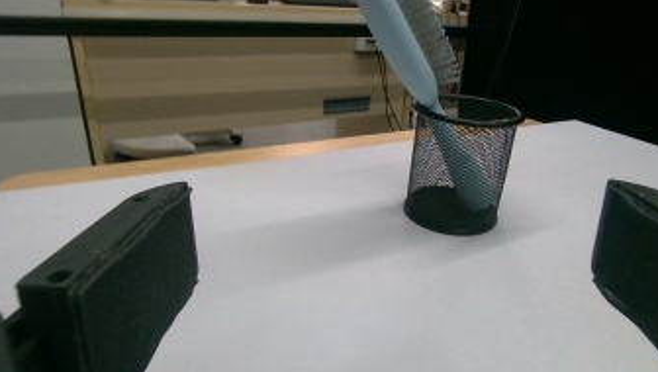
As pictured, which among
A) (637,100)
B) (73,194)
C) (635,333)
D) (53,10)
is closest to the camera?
(635,333)

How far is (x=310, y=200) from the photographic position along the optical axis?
1.296 feet

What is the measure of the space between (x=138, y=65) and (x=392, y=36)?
1.24 m

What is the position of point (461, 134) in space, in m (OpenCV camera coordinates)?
(0.098, -0.038, 0.309)

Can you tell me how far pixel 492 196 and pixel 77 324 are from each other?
1.069 ft

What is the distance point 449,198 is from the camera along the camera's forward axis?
0.34 meters

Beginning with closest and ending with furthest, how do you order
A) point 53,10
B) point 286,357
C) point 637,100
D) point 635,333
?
point 286,357
point 635,333
point 53,10
point 637,100

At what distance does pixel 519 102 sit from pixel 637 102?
1.234 ft

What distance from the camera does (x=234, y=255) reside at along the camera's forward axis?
31.1 cm

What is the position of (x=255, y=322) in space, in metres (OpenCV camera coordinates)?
(-0.042, 0.079, 0.250)

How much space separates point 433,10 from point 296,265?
0.657ft

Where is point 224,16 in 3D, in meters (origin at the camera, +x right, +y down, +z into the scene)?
(-0.324, -0.525, 1.312)

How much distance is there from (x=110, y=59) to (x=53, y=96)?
0.614ft

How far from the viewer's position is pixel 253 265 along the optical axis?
0.30 m

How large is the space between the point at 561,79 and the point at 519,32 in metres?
0.26

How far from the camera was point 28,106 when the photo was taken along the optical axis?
1.22 metres

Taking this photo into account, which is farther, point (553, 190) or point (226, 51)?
point (226, 51)

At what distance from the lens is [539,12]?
1428mm

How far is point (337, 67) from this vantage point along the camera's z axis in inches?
62.98

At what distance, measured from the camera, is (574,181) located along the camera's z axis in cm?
46.2

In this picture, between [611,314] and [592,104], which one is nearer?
[611,314]

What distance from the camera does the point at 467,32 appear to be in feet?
4.57

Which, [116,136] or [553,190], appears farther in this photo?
[116,136]
